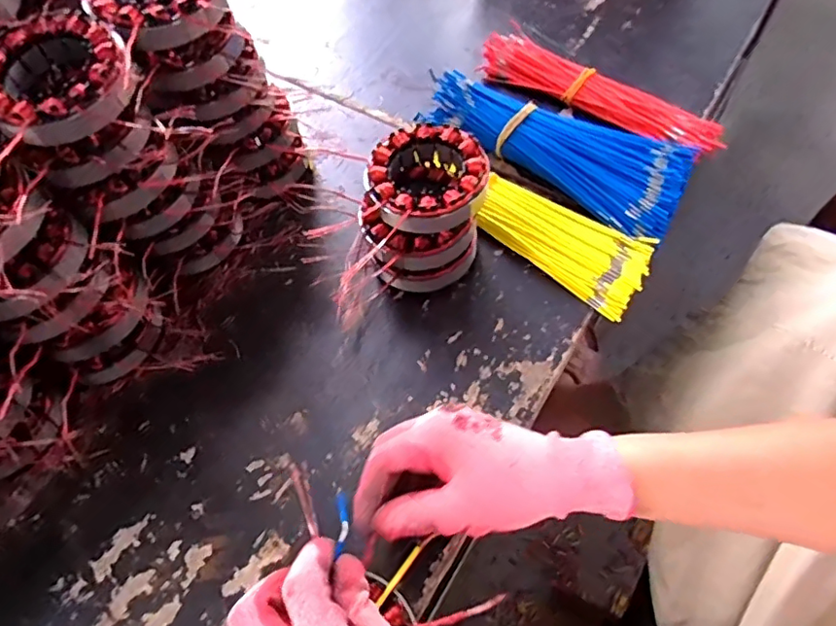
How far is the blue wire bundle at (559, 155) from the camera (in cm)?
51.5
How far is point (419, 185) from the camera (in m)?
0.40
